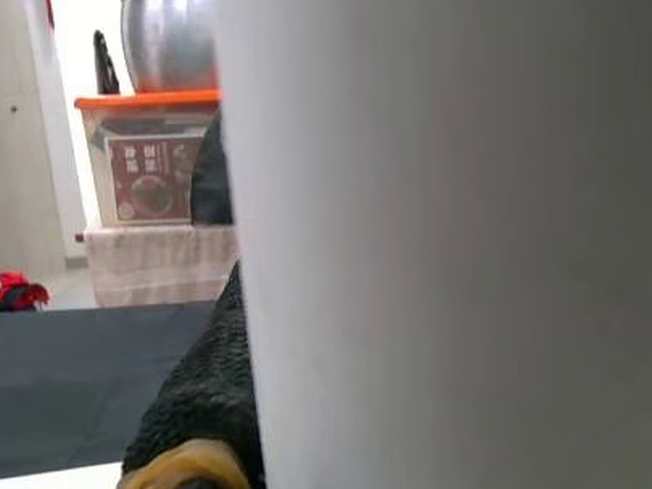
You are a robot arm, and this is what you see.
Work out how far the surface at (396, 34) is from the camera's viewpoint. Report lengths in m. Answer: 0.048
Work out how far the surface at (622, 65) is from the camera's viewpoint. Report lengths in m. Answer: 0.044
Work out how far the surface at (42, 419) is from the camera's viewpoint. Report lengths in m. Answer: 0.597
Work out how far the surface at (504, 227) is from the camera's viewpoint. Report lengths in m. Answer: 0.051
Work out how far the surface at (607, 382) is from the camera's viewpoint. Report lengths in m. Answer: 0.054
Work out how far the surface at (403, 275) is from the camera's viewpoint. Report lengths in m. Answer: 0.055
